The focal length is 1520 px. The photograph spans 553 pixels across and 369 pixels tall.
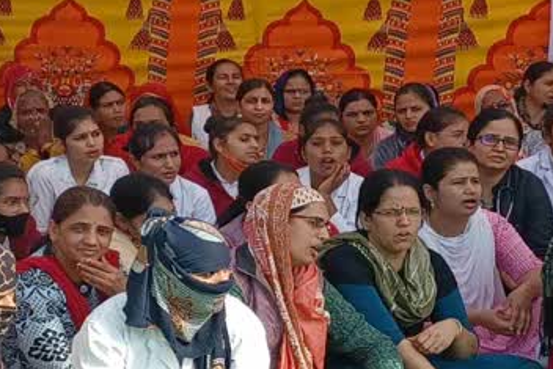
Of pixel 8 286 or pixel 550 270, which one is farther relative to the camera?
pixel 550 270

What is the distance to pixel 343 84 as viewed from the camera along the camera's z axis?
8.41 metres

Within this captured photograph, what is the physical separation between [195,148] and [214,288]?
11.8ft

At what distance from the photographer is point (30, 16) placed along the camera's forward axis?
8.60m

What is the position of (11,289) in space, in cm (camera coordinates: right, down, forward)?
(-62, 25, 358)

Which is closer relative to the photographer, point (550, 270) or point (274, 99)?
point (550, 270)

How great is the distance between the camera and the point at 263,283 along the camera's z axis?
4.45 metres

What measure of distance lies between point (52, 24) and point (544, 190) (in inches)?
145

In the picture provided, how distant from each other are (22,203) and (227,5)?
3.46 m

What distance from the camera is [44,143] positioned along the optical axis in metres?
7.75

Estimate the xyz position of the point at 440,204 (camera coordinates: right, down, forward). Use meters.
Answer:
(0.56, 0.07, 5.21)

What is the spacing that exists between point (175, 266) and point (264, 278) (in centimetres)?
83

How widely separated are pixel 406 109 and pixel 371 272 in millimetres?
2495

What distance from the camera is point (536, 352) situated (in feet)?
17.3

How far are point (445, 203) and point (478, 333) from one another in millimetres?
480

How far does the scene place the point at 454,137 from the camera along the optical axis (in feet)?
20.0

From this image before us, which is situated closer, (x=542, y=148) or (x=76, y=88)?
(x=542, y=148)

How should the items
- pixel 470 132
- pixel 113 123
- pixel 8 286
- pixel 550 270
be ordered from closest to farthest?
1. pixel 8 286
2. pixel 550 270
3. pixel 470 132
4. pixel 113 123

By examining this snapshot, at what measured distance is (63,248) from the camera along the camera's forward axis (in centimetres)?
448

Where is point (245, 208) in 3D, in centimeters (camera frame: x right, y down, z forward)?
(-11, 8, 539)

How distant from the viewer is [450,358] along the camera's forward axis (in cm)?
493

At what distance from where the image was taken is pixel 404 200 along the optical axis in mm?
4756

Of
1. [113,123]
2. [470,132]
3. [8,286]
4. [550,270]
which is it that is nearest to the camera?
[8,286]
